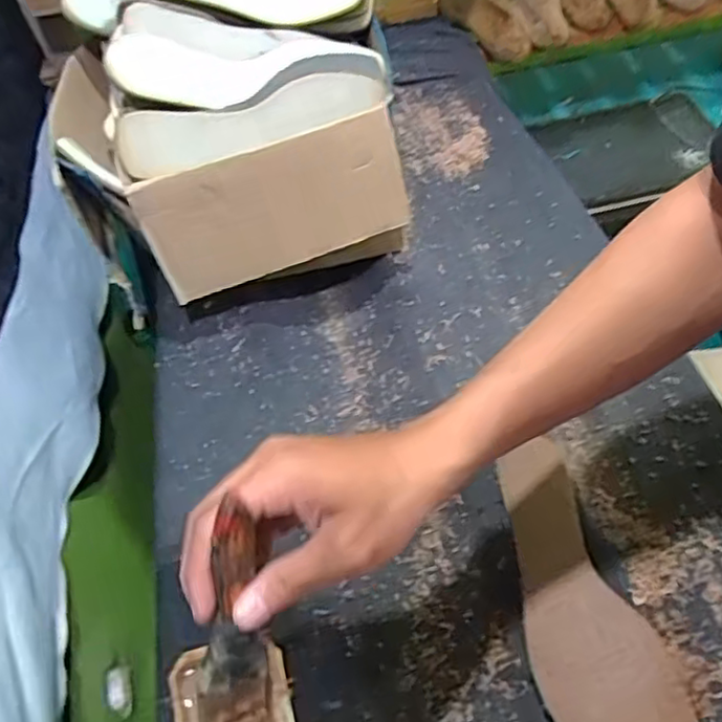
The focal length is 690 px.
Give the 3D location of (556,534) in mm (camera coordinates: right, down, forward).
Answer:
(141, 124, 501)

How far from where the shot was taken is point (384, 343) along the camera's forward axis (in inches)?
26.48

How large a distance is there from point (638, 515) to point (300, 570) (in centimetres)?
29.7

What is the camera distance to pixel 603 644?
456mm

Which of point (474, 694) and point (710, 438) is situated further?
point (710, 438)

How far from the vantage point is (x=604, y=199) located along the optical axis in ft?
3.710

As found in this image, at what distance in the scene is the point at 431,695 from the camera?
1.595 feet

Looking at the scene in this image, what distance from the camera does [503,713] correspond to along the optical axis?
463mm

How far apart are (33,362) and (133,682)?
460 mm

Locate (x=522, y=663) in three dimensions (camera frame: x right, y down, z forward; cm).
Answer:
(10.8, 20.0, 47.0)

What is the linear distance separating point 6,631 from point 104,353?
0.449 metres

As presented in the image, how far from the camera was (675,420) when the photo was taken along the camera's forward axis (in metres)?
0.555

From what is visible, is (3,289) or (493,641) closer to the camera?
(493,641)

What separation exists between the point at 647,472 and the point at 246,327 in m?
0.383

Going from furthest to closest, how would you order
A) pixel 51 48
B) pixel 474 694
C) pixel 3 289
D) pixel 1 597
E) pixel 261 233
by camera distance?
pixel 51 48 > pixel 3 289 > pixel 1 597 > pixel 261 233 > pixel 474 694

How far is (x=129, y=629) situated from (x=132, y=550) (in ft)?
0.335

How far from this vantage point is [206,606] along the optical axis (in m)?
0.349

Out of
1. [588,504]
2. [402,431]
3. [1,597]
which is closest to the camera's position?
[402,431]

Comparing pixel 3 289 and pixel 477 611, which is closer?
pixel 477 611

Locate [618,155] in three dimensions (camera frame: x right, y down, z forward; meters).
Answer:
(0.457, -0.364, 1.174)

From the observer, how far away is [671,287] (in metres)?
0.382

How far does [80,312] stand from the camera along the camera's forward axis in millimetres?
945

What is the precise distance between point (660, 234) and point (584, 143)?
0.910m
